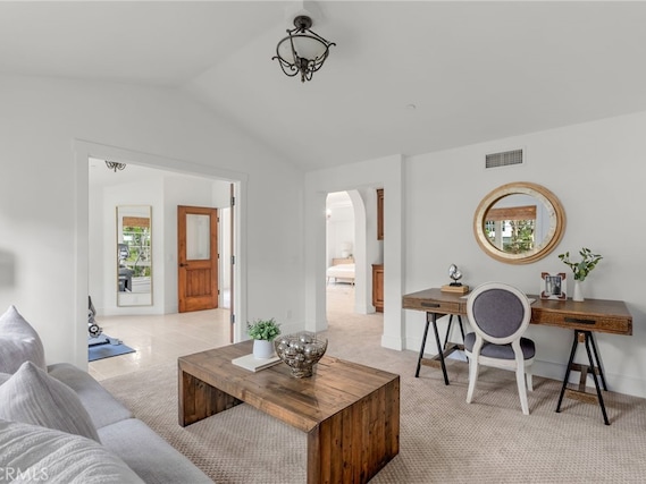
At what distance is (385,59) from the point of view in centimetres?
281

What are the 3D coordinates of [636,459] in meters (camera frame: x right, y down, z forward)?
(1.87, 1.30, 2.01)

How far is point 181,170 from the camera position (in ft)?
12.7

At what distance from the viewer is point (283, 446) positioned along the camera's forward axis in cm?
224

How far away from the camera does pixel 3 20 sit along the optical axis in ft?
6.88

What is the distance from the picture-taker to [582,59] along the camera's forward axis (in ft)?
8.00

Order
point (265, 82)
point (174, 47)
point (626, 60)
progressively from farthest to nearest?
point (265, 82)
point (174, 47)
point (626, 60)

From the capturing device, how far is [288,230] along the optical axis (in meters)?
4.96

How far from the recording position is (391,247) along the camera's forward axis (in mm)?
4242

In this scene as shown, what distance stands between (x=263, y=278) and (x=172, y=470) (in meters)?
3.37

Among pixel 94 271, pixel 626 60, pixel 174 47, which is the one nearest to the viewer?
pixel 626 60

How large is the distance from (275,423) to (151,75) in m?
3.25

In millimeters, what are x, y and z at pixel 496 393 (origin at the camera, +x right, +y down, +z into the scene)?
(1491, 1305, 2926)

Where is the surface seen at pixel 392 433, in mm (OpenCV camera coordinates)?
(417, 1150, 2060)

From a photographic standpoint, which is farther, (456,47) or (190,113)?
(190,113)

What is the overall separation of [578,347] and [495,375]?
2.54 ft

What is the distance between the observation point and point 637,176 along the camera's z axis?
9.30ft

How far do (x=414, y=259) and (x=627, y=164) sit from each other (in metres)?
2.14

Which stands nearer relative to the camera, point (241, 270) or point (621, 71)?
point (621, 71)

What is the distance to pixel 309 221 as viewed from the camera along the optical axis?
16.8 feet

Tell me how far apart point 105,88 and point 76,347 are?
2.40m

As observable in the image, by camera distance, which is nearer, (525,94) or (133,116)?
(525,94)

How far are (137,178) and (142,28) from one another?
4316 millimetres
